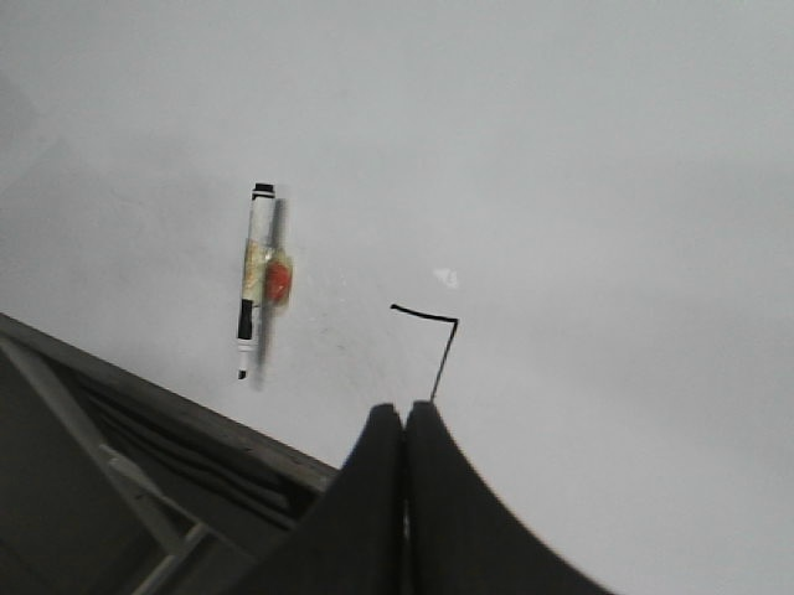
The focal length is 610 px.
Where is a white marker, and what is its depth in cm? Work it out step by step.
Pixel: (263, 198)
Edge pixels: (243, 377), (266, 184)
Size in the image = √((266 - 243)² + (377 - 184)²) = 194 px
Physical size ≈ 13.8 cm
Distance = focal length · physical size / size in the image = 610 · 13.8 / 194 = 43.4 cm
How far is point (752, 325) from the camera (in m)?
0.271
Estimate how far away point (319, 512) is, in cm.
7.7
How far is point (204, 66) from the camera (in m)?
0.484
